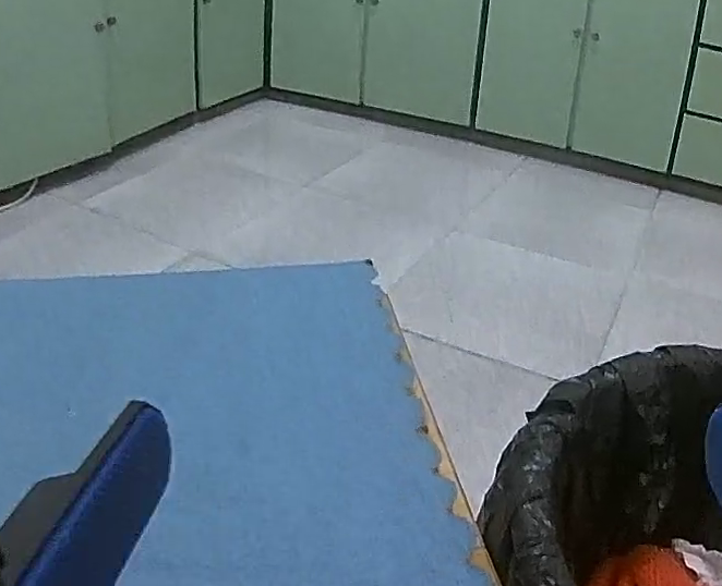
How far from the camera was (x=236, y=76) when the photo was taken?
2502mm

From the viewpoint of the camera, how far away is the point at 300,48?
2535mm

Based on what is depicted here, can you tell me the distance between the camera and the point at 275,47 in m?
2.594

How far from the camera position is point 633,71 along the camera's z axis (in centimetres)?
193.1

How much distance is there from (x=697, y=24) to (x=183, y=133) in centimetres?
180.5

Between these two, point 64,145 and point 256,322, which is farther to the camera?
point 64,145

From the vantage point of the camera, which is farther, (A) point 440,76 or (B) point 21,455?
(A) point 440,76

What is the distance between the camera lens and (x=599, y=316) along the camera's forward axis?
144.1 centimetres

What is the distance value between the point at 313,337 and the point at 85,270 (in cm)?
120.0

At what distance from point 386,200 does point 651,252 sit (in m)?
0.769

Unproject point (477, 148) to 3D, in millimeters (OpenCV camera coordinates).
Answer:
(412, -513, 2315)

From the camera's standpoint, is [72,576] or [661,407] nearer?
[72,576]

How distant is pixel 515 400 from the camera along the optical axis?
121.6 centimetres

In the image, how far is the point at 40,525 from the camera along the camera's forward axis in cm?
8.0

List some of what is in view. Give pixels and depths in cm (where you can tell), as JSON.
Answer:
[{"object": "blue felt mat", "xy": [177, 507]}, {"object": "black bag", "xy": [548, 496], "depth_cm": 36.1}]

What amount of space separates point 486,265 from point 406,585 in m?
1.341

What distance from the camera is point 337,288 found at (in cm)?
57.8

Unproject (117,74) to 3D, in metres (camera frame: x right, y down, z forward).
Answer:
(-0.805, -0.680, 1.978)
